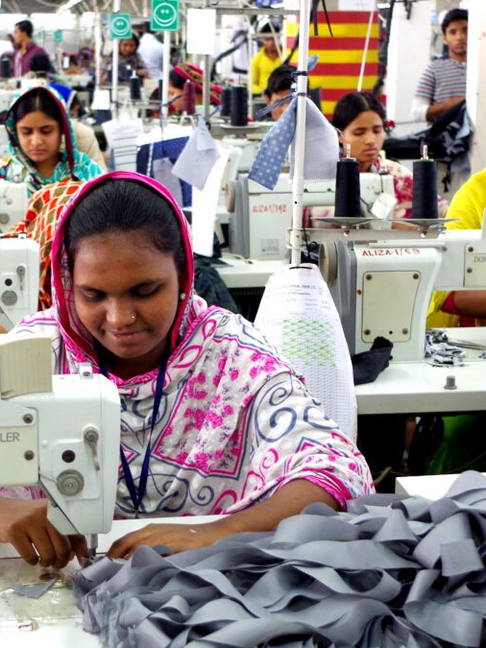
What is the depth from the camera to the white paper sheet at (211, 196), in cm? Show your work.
Opposite edges: (220, 148), (203, 256)
Real size across the line of sight ≈ 31.3 cm
Size in the image = √((220 − 203)² + (256 − 148)²) = 109 px
Focal length ≈ 1130 px
Depth = focal length × real size ÷ size in the image = 1130 × 31.3 ÷ 109 = 324.5 cm
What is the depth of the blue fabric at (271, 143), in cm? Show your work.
Opposite edges: (296, 94), (259, 185)
Real size across the line of sight ≈ 21.8 cm
Size in the image = √((296 − 259)² + (185 − 94)²) = 98 px
Depth = focal length × real size ÷ size in the image = 1130 × 21.8 ÷ 98 = 251.4 cm
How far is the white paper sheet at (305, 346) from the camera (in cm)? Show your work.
Opposite edges: (283, 266), (351, 440)
Real size across the line of sight ≈ 34.3 cm
Size in the image = √((351 − 283)² + (440 − 266)²) = 187 px
Depth = focal length × real size ÷ size in the image = 1130 × 34.3 ÷ 187 = 207.3 cm
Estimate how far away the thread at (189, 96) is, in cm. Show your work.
Opposite edges: (189, 81), (189, 115)
Real size across the line of sight ≈ 20.0 cm
Size in the image = 115 − 81 = 34 px
Depth = focal length × real size ÷ size in the image = 1130 × 20.0 ÷ 34 = 664.7 cm
